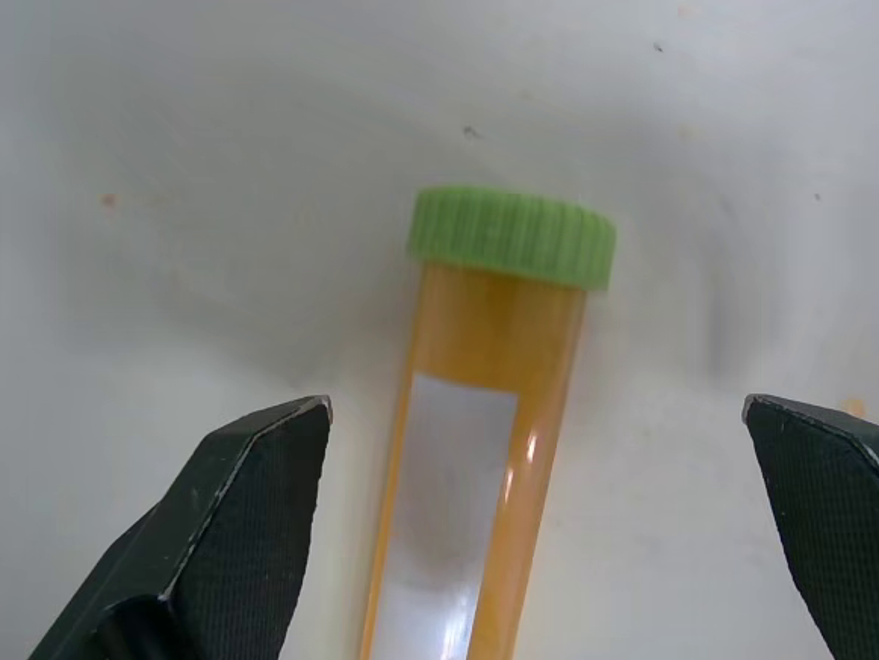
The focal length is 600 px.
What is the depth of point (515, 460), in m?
0.109
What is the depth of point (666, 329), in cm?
12.0
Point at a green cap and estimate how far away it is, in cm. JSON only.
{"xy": [549, 241], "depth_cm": 9.9}
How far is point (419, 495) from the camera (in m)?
0.110
